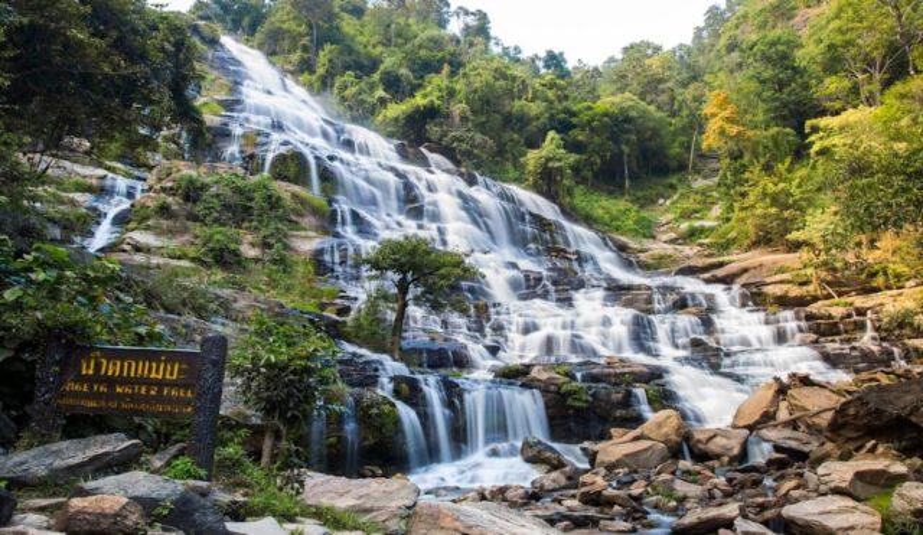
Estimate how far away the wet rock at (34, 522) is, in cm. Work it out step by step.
Edge pixels: (11, 518), (53, 522)
Real span ≈ 23.3 cm
Span in pixels = √((53 − 11)² + (522 − 518)²) = 42 px
Focal length ≈ 640 px
Distance from the camera = focal length × real span / span in pixels = 640 × 23.3 / 42 = 355.0 cm
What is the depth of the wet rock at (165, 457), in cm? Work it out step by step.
Edge pixels: (149, 470), (185, 442)
Real span ≈ 36.9 cm
Span in pixels = √((185 − 149)² + (470 − 442)²) = 46 px
Distance from the camera = focal length × real span / span in pixels = 640 × 36.9 / 46 = 513.4 cm
